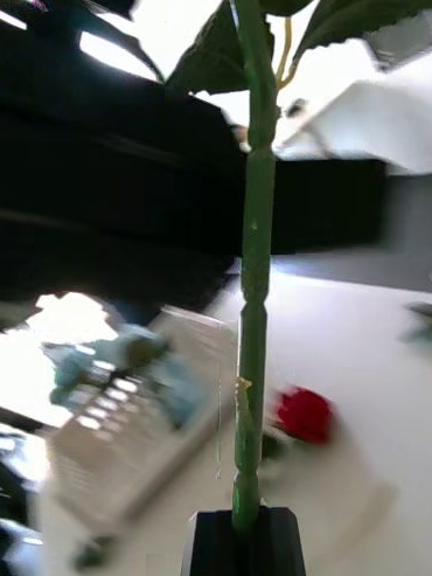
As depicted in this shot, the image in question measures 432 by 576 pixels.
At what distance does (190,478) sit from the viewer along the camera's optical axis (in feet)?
2.277

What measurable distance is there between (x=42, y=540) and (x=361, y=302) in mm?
705

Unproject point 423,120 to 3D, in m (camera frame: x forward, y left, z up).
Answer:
(2.391, -1.100, 0.887)

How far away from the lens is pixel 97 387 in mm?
916

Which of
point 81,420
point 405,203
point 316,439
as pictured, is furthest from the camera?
point 405,203

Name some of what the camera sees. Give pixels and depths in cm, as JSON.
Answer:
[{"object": "white box", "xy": [123, 444], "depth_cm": 89.1}]

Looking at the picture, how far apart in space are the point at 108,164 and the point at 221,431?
26.54 inches

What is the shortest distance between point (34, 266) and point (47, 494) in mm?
979

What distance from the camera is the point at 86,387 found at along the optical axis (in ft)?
2.988

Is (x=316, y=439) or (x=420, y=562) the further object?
(x=316, y=439)

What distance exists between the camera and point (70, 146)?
11.4 centimetres

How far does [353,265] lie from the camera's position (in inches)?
94.46

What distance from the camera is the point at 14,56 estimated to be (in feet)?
0.363

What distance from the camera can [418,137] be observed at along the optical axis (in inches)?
97.79

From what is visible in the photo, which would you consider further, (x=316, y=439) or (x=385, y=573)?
(x=316, y=439)

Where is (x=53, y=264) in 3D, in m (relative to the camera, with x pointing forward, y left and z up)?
(0.121, 0.042, 0.006)

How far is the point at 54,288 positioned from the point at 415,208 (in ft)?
8.623

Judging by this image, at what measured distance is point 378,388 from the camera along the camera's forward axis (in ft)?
1.942
